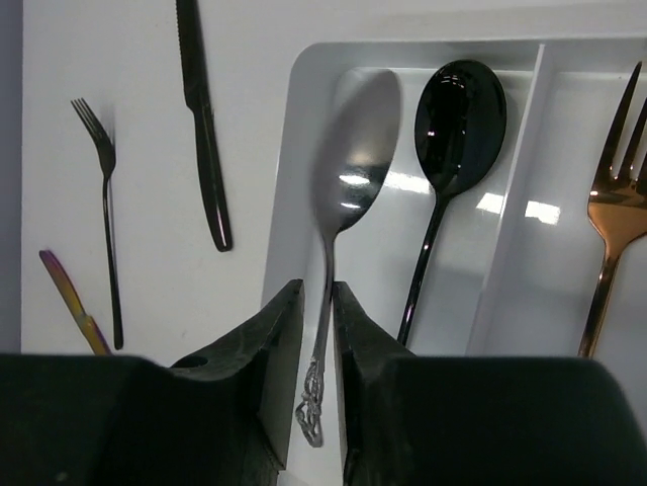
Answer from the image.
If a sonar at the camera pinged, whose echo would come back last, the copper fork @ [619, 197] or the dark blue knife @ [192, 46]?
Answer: the dark blue knife
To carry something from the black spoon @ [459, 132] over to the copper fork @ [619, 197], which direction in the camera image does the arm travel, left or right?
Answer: right
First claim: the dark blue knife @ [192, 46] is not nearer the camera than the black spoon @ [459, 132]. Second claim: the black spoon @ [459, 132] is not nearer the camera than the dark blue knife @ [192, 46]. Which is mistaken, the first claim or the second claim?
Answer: the second claim
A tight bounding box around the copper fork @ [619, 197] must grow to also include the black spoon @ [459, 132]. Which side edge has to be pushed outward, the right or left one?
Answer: left
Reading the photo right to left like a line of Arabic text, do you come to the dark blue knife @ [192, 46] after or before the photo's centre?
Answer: after
